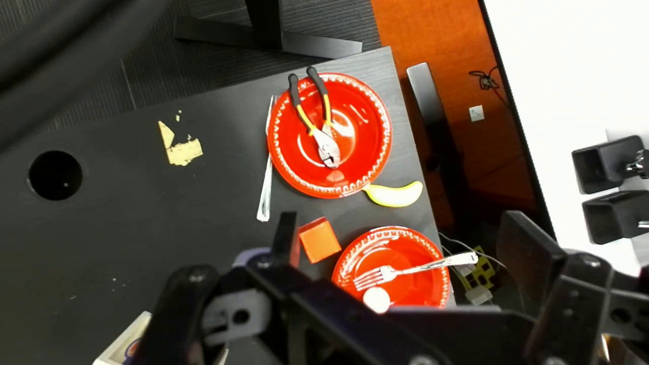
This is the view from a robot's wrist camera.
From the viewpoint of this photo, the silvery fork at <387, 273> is 57.7 cm away.
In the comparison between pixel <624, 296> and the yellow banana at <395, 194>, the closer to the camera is pixel <624, 296>.
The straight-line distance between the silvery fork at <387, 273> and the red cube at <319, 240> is 12.5 cm.
